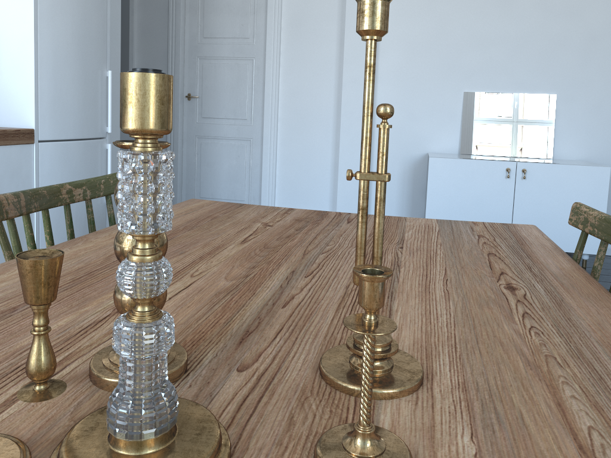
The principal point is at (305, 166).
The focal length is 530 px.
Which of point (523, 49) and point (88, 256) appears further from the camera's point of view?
point (523, 49)

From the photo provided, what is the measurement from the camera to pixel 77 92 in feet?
9.18

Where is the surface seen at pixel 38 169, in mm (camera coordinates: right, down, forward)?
(-1312, 16, 2582)

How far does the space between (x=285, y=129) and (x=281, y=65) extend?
553 millimetres

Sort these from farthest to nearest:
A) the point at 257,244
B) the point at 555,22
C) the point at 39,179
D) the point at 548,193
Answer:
the point at 555,22, the point at 548,193, the point at 39,179, the point at 257,244

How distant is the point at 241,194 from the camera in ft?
15.7

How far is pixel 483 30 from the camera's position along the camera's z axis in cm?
418

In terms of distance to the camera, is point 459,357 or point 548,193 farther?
point 548,193

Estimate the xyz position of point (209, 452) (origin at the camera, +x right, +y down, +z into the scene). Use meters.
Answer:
(-0.07, 0.22, 0.40)

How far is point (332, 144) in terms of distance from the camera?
452 centimetres

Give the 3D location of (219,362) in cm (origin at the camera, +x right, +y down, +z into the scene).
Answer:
(-10, 22, 59)

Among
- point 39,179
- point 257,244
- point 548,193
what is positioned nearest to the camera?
point 257,244

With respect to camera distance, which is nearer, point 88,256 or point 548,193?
point 88,256

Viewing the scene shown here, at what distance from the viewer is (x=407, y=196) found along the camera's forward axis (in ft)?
14.5

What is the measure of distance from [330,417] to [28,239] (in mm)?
858

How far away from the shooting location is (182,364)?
1.81 feet

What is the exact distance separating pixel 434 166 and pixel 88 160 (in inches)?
91.1

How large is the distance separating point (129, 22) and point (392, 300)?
4611 mm

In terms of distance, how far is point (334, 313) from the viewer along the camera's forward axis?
75cm

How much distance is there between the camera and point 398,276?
36.9 inches

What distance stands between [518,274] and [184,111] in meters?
4.21

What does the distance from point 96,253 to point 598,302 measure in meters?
0.87

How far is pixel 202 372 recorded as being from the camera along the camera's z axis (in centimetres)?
56
